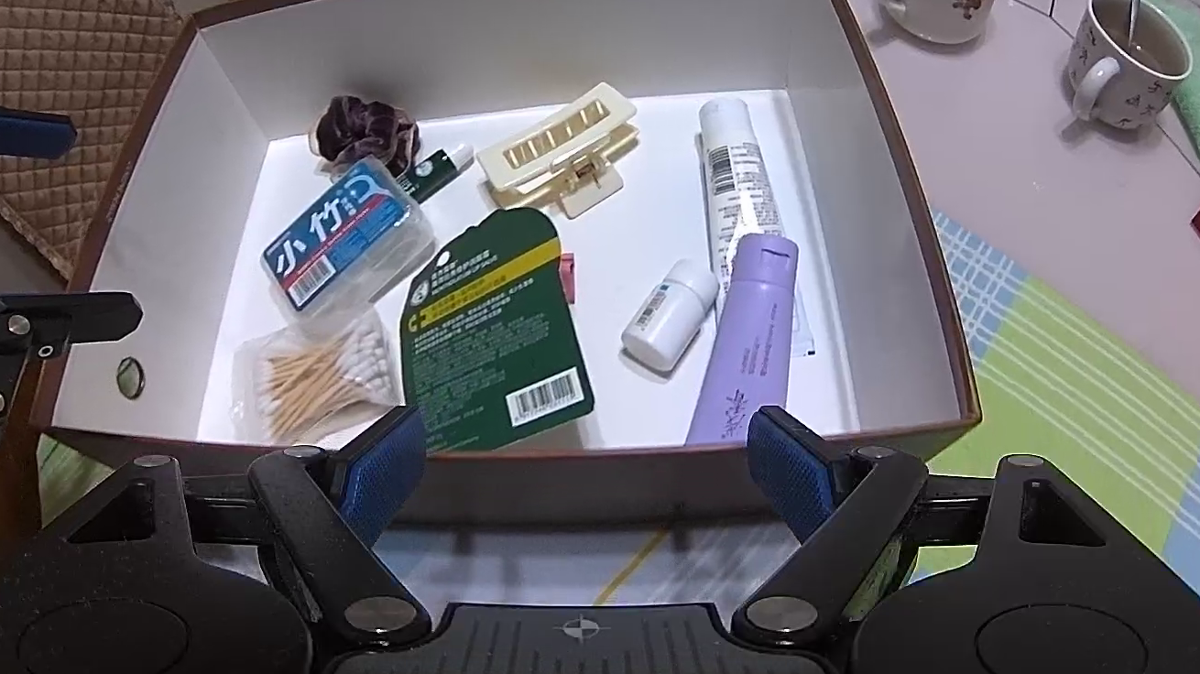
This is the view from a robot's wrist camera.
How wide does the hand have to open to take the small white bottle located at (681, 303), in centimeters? 2.6 centimeters
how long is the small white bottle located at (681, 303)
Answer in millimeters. 52 millimeters
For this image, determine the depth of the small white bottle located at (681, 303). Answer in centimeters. 30.2 centimeters
